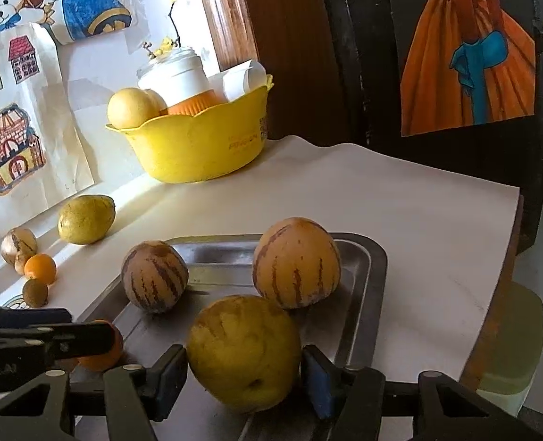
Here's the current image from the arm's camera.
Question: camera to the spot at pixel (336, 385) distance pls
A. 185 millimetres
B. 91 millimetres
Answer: B.

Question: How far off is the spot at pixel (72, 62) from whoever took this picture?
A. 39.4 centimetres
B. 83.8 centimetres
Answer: A.

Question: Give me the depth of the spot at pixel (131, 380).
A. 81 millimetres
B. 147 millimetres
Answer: A.

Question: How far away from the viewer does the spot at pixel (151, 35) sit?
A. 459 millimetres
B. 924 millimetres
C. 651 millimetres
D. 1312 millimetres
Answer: A.

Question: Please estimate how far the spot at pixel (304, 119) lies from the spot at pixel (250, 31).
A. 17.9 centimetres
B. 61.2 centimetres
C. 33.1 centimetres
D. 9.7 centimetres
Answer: A.

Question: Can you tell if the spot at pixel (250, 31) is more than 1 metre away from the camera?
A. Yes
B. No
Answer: B.

